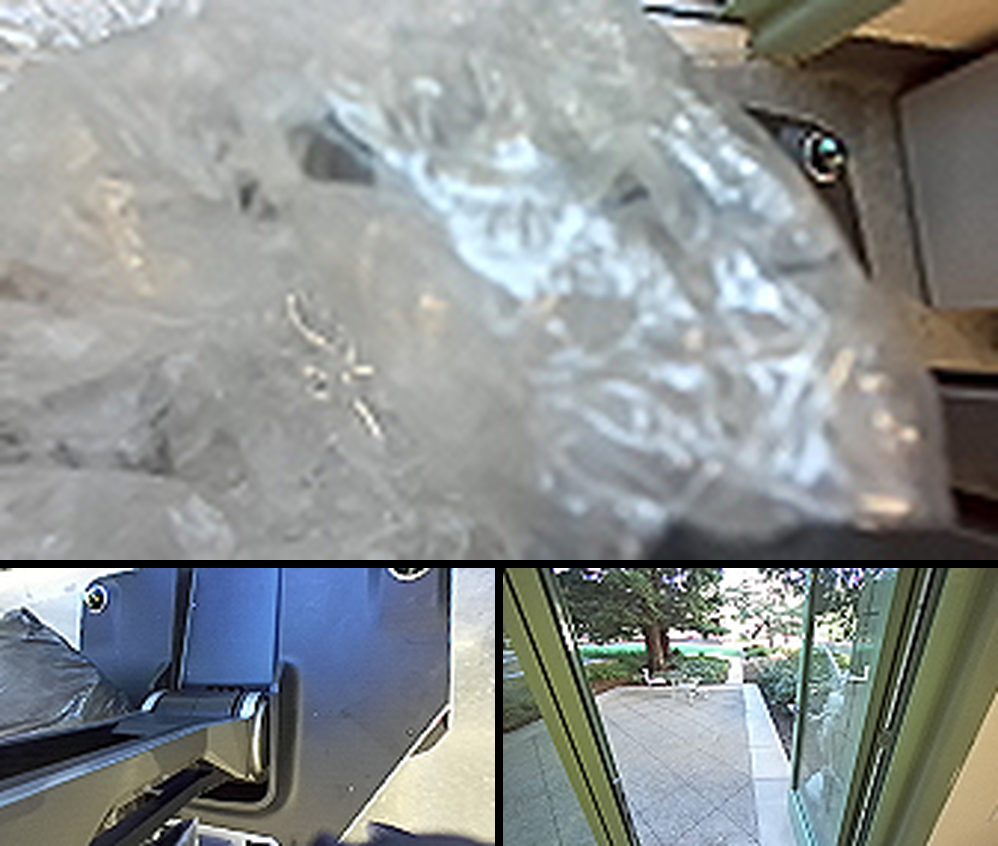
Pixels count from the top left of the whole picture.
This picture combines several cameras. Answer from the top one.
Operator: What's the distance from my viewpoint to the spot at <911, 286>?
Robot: 101.5 centimeters.
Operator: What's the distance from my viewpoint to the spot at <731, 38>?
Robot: 95.2 centimeters.
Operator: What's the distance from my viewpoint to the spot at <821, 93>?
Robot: 102.9 centimeters.
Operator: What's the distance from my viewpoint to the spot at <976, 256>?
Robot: 93.8 centimeters.
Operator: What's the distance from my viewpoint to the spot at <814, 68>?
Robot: 102.6 centimeters.
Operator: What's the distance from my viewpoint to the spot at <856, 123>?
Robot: 104.3 centimeters.
